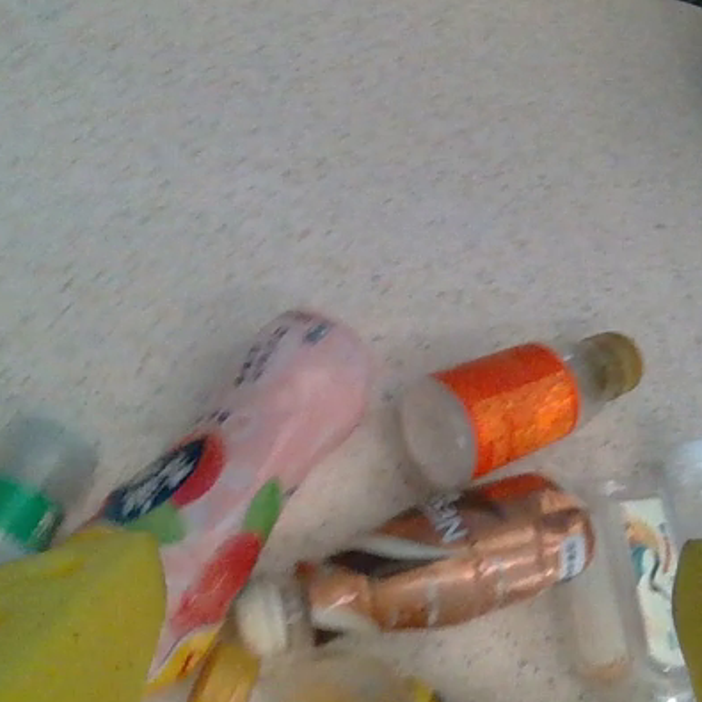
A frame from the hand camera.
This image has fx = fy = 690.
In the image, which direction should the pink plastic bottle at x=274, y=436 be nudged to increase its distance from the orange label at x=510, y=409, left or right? left
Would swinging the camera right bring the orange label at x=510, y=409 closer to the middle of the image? yes
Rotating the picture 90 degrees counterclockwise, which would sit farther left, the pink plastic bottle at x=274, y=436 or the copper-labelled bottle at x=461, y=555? the pink plastic bottle
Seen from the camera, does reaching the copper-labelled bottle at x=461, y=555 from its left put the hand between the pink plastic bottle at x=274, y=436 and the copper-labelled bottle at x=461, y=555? yes
